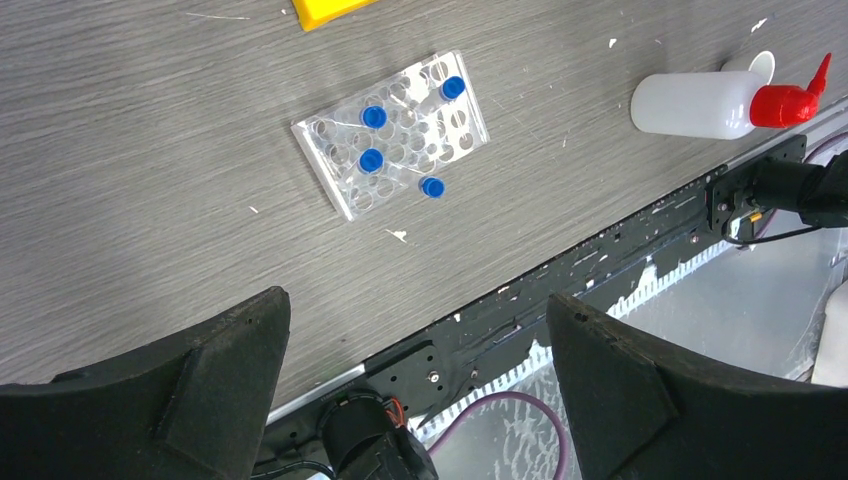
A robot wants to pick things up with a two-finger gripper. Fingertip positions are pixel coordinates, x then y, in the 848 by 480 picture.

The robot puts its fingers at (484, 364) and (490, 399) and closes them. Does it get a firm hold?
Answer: Yes

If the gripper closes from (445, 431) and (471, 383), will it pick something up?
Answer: No

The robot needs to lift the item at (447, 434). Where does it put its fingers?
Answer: [[439, 399], [476, 414]]

